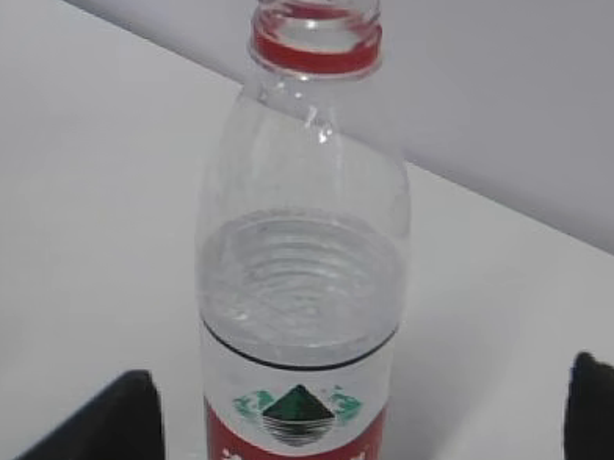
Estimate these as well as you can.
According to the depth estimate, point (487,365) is 15 inches from the camera.
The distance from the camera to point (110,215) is 18 inches.
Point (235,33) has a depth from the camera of 24 inches.
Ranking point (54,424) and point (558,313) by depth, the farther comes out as point (558,313).
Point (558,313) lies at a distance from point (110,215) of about 10 inches.
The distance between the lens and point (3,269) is 17 inches.
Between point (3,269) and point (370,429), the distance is 10 inches.
